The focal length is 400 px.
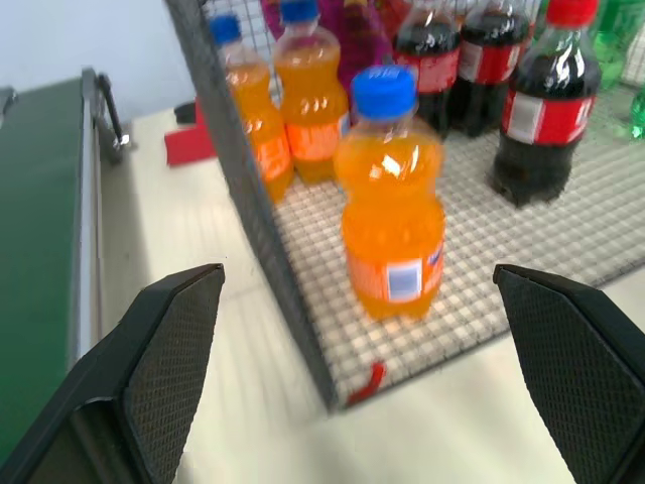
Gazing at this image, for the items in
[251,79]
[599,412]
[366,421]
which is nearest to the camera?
[599,412]

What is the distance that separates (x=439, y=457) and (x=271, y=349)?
4.87 inches

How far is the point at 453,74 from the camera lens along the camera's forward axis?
357 millimetres

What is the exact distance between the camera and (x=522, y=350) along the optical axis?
0.298 ft

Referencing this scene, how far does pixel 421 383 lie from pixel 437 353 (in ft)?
0.08

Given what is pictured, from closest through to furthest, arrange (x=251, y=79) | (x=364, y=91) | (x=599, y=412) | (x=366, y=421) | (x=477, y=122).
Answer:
(x=599, y=412) < (x=364, y=91) < (x=366, y=421) < (x=251, y=79) < (x=477, y=122)

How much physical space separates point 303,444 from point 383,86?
19.5cm

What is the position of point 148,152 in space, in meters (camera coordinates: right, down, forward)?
(-0.214, -0.112, 0.489)

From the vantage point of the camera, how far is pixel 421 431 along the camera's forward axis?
0.22m

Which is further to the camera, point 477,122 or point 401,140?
point 477,122

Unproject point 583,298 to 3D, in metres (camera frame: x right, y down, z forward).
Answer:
(0.049, 0.010, 0.074)

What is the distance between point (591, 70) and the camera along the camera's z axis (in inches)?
10.45

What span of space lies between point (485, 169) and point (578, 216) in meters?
0.09

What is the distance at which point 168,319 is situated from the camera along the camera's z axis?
71mm

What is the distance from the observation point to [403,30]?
35.3cm

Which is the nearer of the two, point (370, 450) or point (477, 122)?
point (370, 450)

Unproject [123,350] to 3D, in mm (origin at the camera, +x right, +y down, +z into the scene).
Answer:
(-32, 17, 63)

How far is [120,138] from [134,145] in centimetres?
2.6

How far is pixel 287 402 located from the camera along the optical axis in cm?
24.5

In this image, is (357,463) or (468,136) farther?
(468,136)

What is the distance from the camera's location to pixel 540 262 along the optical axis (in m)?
0.30

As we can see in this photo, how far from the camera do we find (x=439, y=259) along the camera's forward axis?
0.780 ft

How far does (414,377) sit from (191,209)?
10.59 inches
